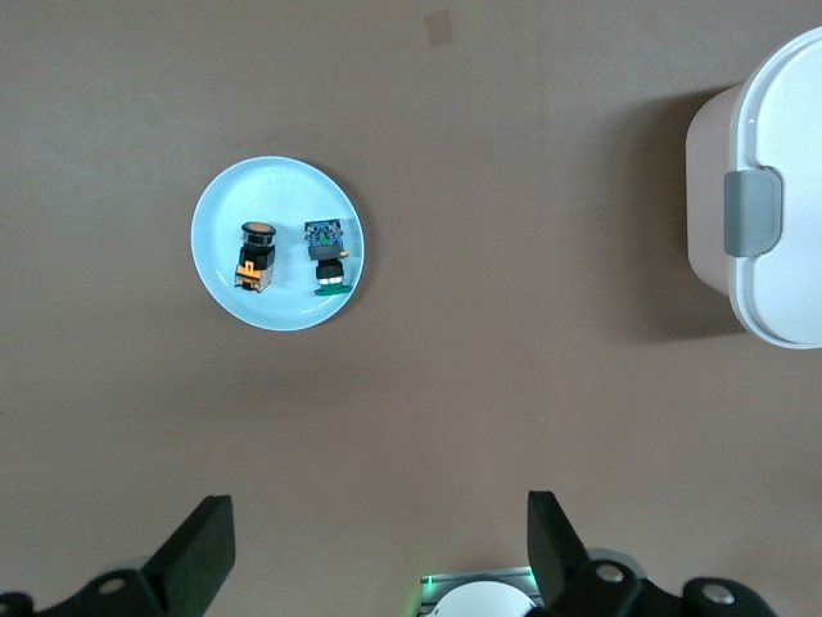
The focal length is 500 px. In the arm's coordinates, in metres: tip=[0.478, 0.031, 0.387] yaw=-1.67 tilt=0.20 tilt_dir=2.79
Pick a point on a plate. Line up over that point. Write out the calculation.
Plate: pixel (276, 206)
Spot straight below the gripper: (423, 268)
Gap right in the image ≈ -0.156 m
Gap up in the image ≈ 0.070 m
Image right, in the arm's axes = (cos(yaw), sin(yaw)) = (cos(-1.67), sin(-1.67)) = (-0.099, -0.995)
Image up, in the arm's axes = (-sin(yaw), cos(yaw)) = (0.995, -0.099)
Move = gap right * image right + gap up * image up = -0.156 * (-0.099, -0.995) + 0.070 * (0.995, -0.099) = (0.085, 0.148) m
Target = tip + move = (0.478, 0.031) + (0.085, 0.148) = (0.563, 0.179) m
Length of the move = sqrt(0.085^2 + 0.148^2) = 0.171 m
Lined up already (within 0.02 m)? 0.171 >= 0.02, so no
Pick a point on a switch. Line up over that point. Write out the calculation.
Switch: pixel (254, 255)
Spot straight below the gripper: (423, 268)
Gap right in the image ≈ -0.172 m
Gap up in the image ≈ 0.024 m
Image right, in the arm's axes = (cos(yaw), sin(yaw)) = (cos(-1.67), sin(-1.67)) = (-0.099, -0.995)
Image up, in the arm's axes = (-sin(yaw), cos(yaw)) = (0.995, -0.099)
Move = gap right * image right + gap up * image up = -0.172 * (-0.099, -0.995) + 0.024 * (0.995, -0.099) = (0.041, 0.169) m
Target = tip + move = (0.478, 0.031) + (0.041, 0.169) = (0.519, 0.200) m
Length of the move = sqrt(0.041^2 + 0.169^2) = 0.174 m
Lined up already (within 0.02 m)? 0.174 >= 0.02, so no
